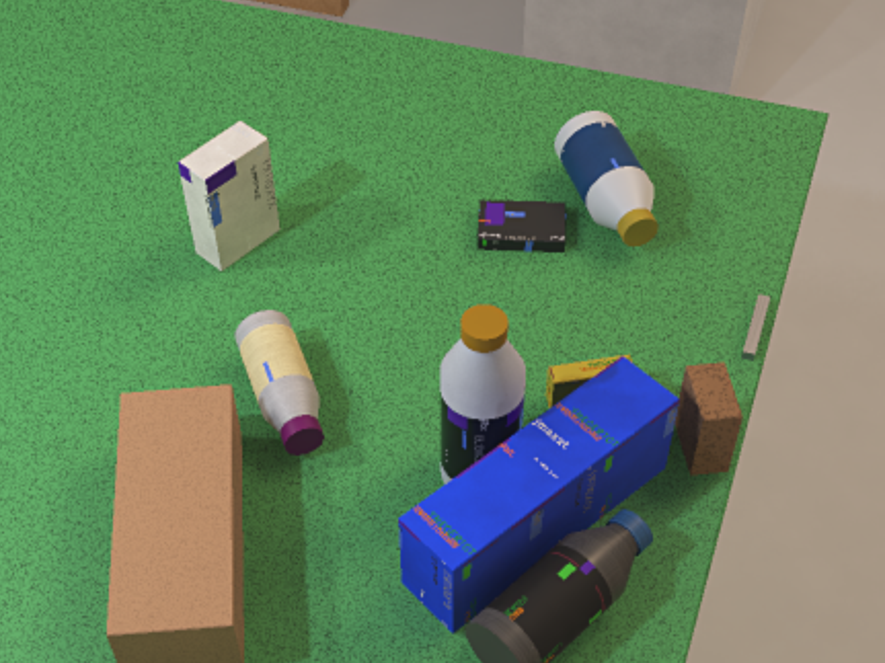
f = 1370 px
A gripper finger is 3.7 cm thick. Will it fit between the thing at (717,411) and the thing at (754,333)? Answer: Yes.
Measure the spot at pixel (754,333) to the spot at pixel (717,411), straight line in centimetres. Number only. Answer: 14.3
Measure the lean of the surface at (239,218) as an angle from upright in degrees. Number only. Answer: 0
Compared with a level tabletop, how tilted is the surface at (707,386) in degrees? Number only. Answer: 1
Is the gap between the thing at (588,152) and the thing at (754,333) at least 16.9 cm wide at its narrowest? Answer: No.
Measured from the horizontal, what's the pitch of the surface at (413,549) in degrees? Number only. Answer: 89
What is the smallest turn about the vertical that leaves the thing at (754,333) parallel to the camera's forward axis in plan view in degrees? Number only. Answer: 19
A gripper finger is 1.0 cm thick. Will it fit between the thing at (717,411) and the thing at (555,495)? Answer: Yes.
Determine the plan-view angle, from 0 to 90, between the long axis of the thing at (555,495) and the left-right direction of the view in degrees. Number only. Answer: 42
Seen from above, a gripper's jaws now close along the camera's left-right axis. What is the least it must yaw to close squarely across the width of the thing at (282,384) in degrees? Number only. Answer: 20
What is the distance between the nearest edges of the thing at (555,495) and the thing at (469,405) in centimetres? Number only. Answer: 0.7
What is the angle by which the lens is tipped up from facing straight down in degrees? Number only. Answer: 42
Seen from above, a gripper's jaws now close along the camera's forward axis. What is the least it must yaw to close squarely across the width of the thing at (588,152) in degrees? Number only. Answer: 72
